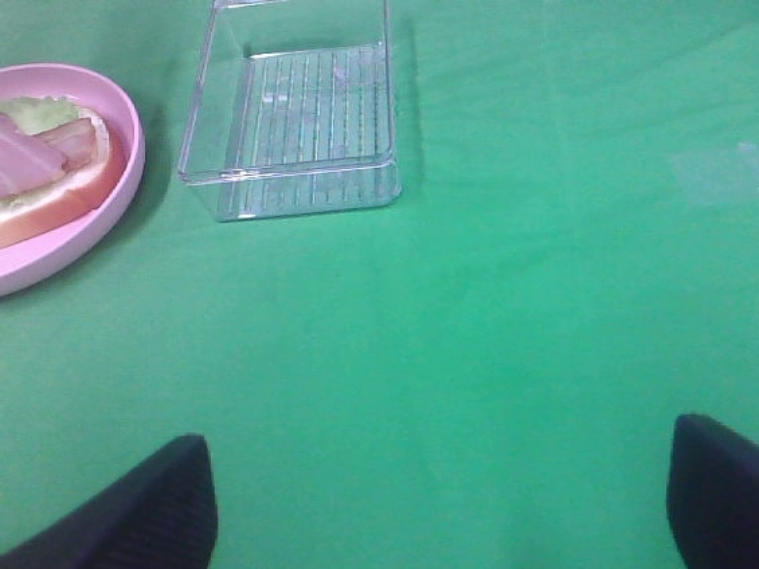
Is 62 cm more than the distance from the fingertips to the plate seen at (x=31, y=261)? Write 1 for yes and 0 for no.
1
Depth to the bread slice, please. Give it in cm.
~43.2 cm
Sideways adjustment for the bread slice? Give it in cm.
Left: 24.7 cm
